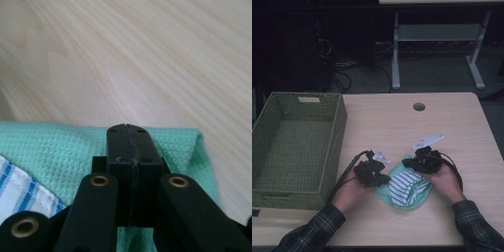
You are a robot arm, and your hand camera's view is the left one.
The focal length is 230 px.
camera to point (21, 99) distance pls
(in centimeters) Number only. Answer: 14.8
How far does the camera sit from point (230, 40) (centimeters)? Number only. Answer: 17.2
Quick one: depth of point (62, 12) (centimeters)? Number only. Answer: 19.3
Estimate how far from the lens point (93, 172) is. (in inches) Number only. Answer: 3.1
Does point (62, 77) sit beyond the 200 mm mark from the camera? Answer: No.
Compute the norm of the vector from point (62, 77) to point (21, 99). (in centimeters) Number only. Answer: 3.1
